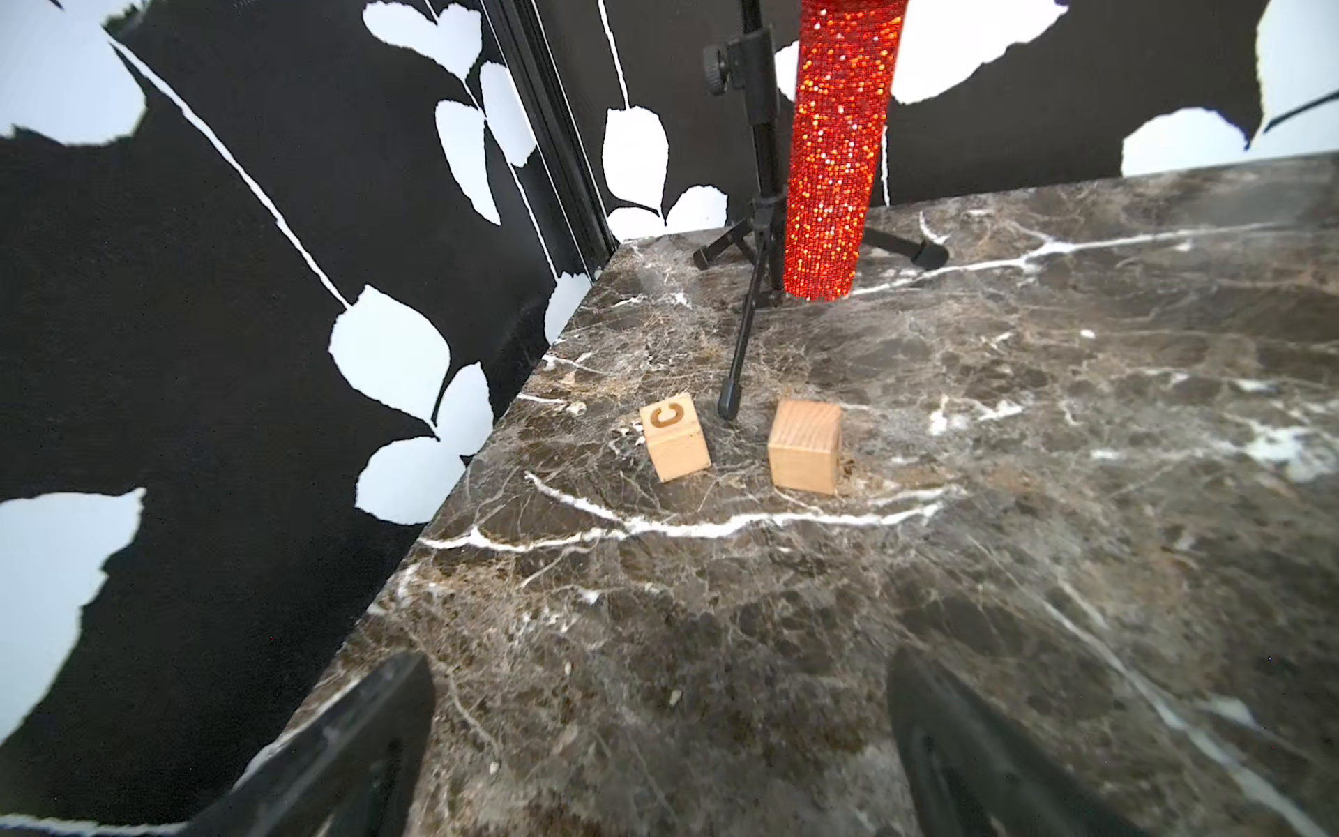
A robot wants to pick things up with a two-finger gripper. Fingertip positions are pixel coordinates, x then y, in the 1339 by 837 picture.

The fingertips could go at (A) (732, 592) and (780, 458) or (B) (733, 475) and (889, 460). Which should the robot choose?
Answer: B

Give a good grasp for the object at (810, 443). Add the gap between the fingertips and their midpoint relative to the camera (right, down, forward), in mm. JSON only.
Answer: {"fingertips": [[757, 451], [865, 468]], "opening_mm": 53, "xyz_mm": [75, 25, 235]}

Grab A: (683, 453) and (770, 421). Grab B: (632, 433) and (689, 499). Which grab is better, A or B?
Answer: B

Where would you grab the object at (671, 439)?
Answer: [[636, 464], [723, 435]]

